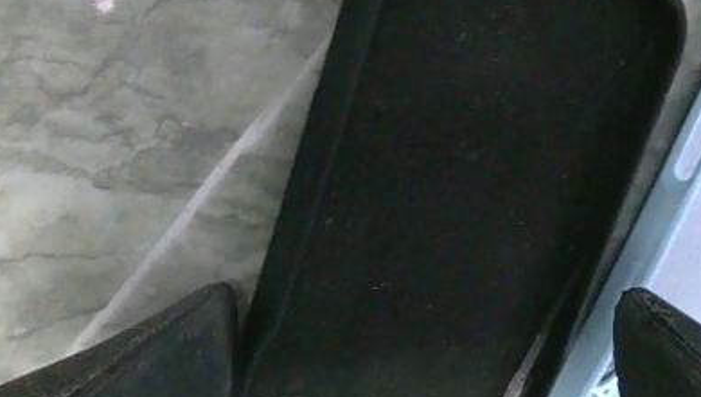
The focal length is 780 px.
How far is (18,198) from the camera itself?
0.446ft

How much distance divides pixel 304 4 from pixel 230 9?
1.3cm

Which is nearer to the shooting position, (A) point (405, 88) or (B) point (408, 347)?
(A) point (405, 88)

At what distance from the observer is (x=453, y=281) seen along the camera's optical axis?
0.169m

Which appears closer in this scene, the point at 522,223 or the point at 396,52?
the point at 396,52

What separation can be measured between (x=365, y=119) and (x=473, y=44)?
2.6 centimetres

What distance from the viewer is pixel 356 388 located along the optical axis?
17.3 cm

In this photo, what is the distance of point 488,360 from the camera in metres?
0.183

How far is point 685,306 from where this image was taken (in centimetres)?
20.3

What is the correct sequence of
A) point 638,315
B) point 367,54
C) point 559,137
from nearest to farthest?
point 638,315, point 367,54, point 559,137

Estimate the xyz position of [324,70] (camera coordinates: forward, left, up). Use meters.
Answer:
(0.145, 0.004, 0.023)

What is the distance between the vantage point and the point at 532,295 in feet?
0.587

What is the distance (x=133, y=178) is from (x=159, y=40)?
0.025m

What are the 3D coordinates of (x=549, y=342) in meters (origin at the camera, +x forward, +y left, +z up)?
(0.187, -0.049, -0.035)

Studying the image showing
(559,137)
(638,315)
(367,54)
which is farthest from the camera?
(559,137)

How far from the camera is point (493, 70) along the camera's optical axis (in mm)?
152

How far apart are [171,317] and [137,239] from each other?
0.024m

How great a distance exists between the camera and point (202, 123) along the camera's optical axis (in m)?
0.142

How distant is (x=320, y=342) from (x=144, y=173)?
5.1 centimetres

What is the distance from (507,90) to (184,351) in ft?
0.259

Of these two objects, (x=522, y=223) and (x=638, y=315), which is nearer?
(x=638, y=315)

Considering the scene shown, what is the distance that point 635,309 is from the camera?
4.89 inches

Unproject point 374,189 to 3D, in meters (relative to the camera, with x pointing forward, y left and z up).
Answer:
(0.155, -0.005, 0.002)
